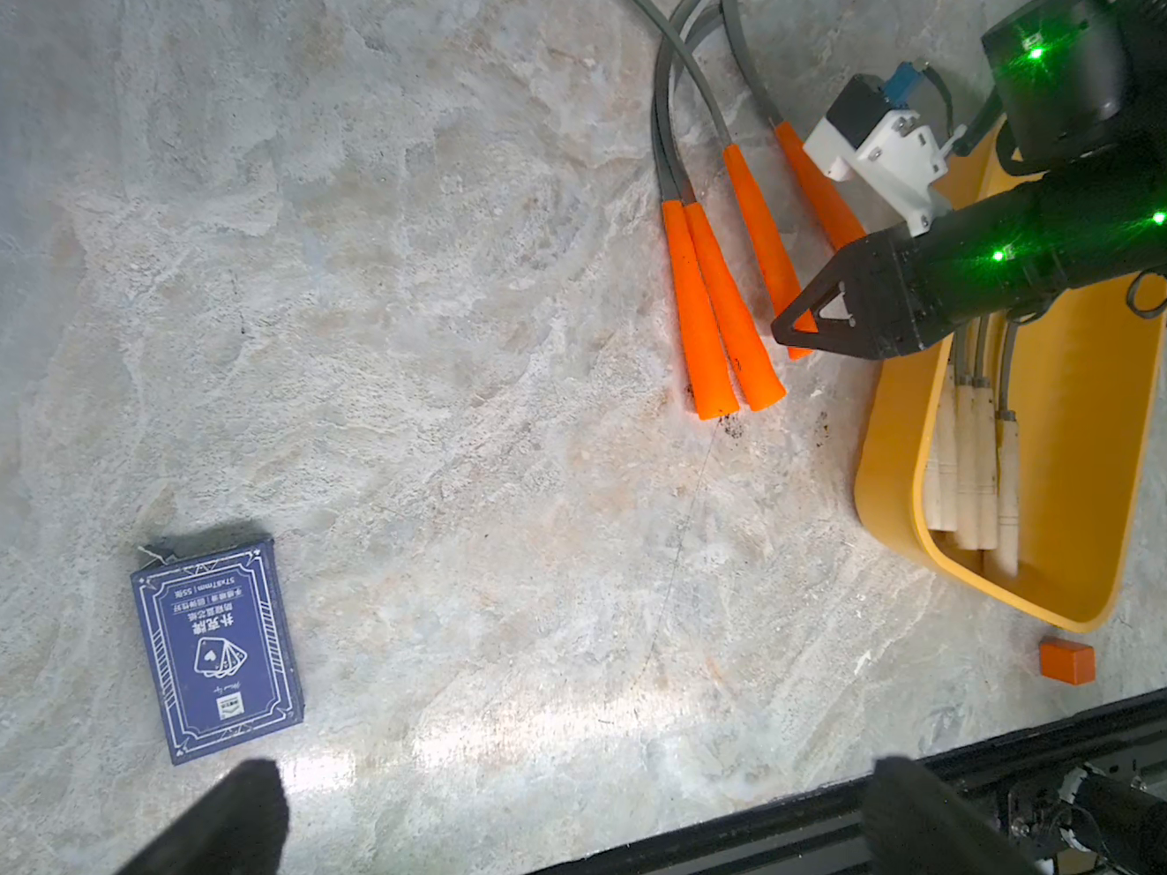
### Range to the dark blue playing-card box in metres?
0.294

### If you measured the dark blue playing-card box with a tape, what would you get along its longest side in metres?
0.089

